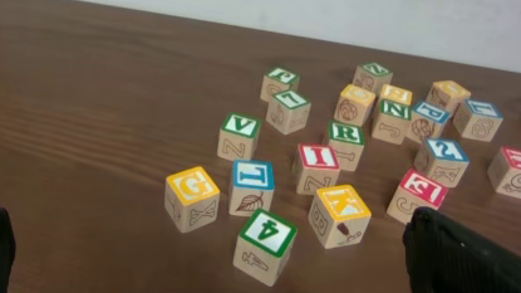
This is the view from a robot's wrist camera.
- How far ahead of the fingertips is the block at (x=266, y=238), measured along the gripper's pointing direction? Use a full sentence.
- To be level with the block at (x=266, y=238), the gripper must still advance 0.120 m.
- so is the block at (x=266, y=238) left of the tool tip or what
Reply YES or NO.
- NO.
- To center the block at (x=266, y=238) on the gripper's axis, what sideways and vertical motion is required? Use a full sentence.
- Move the gripper 0.039 m to the right and 0.128 m down.
